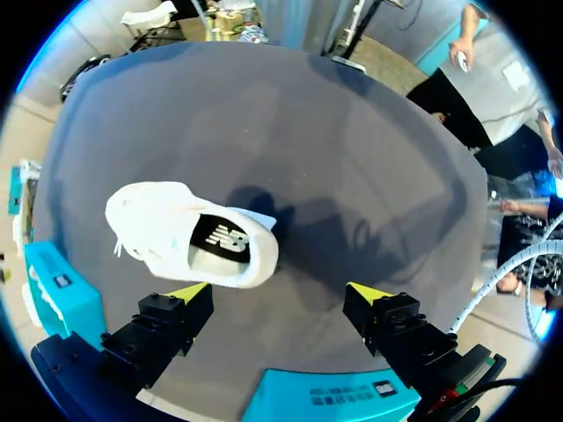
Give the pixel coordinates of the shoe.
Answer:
[189,237]

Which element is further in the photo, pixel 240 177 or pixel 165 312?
pixel 240 177

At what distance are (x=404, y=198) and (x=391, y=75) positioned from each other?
5.709 feet

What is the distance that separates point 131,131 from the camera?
0.842ft

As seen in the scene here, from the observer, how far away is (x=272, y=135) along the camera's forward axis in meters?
0.276

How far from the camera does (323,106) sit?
28.2 cm

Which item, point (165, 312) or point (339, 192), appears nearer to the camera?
point (165, 312)

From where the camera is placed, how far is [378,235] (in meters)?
0.286

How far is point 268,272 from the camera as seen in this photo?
17.8cm

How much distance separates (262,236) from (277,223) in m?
0.096

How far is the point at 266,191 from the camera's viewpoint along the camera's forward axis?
0.274 metres

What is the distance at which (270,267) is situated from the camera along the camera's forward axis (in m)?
0.179

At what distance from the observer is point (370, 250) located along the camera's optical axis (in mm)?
285

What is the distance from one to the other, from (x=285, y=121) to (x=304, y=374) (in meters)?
0.474

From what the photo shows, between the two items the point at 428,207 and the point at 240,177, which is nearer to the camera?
the point at 240,177

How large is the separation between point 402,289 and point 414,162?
0.257 metres

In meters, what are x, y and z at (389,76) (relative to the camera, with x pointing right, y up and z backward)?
(1.005, 1.285, -1.127)

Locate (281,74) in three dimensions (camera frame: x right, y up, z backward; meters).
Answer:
(0.003, 0.266, -0.278)
